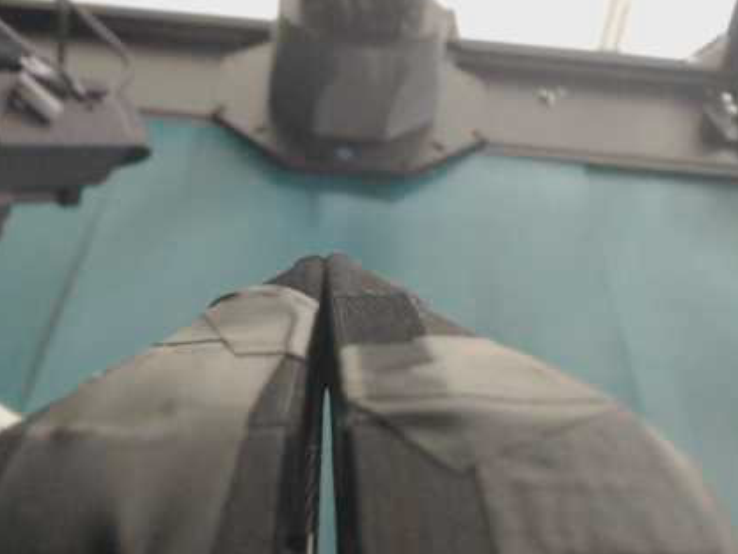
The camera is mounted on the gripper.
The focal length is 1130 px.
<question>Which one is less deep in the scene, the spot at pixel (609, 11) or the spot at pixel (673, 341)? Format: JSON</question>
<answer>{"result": "spot at pixel (673, 341)"}</answer>
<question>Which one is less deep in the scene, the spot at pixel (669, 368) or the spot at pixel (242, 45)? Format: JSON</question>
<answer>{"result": "spot at pixel (669, 368)"}</answer>
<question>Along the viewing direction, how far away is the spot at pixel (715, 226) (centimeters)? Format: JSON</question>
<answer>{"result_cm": 79.3}</answer>
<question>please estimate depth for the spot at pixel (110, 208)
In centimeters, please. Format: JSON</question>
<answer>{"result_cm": 73.5}</answer>
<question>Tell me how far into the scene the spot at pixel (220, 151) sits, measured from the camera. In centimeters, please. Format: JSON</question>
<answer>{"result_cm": 80.3}</answer>
